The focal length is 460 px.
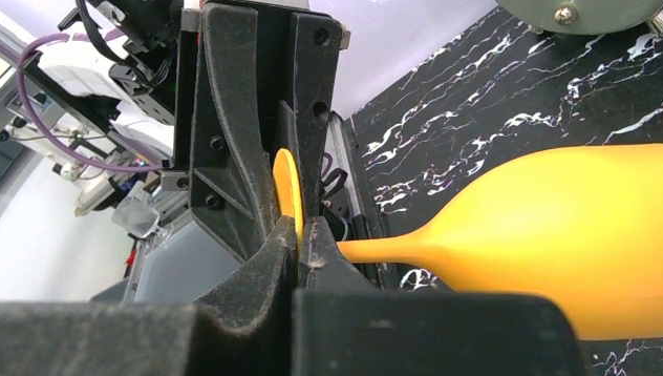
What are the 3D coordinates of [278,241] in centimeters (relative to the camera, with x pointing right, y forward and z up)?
(-1.3, 11.5, -1.3)

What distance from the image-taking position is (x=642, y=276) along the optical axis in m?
0.151

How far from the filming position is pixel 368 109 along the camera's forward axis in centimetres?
77.1

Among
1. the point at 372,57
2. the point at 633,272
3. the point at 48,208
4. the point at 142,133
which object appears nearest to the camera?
the point at 633,272

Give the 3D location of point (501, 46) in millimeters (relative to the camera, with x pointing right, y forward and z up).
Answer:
(241, 638, 200)

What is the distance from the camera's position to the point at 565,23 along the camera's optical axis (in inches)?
19.94

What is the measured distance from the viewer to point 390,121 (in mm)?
709

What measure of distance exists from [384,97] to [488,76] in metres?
0.190

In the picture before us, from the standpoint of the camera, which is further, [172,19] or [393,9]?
[393,9]

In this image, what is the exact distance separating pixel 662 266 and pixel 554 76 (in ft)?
1.479

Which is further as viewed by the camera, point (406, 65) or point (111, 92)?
point (406, 65)

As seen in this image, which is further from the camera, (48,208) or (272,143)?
(48,208)

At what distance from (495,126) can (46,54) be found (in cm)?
50.5

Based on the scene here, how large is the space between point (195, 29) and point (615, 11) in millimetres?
460

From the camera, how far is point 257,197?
17.7 centimetres

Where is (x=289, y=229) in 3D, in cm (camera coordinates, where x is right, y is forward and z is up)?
(-1.2, 12.9, -1.2)

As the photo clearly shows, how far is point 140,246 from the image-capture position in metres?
1.080

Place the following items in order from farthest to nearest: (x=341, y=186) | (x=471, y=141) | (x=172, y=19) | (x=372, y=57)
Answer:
(x=372, y=57) → (x=341, y=186) → (x=471, y=141) → (x=172, y=19)

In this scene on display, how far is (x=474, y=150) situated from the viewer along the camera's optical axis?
1.829 feet

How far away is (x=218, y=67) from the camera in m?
0.183

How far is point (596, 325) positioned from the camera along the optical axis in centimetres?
15.9

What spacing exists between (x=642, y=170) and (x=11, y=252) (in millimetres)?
2631
